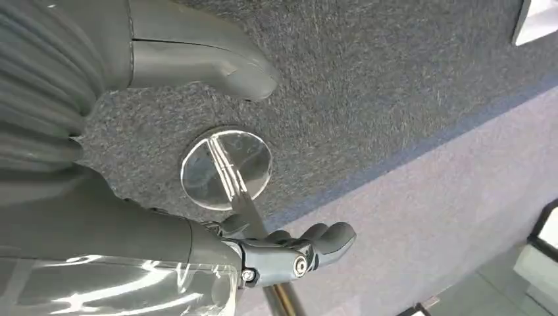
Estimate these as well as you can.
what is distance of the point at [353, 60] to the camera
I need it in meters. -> 1.1 m
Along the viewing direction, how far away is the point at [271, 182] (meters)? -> 1.2 m
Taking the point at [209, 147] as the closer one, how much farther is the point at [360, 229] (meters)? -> 0.7 m
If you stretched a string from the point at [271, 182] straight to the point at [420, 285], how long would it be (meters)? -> 2.2 m
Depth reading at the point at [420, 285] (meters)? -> 2.6 m
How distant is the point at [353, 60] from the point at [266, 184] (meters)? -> 0.6 m
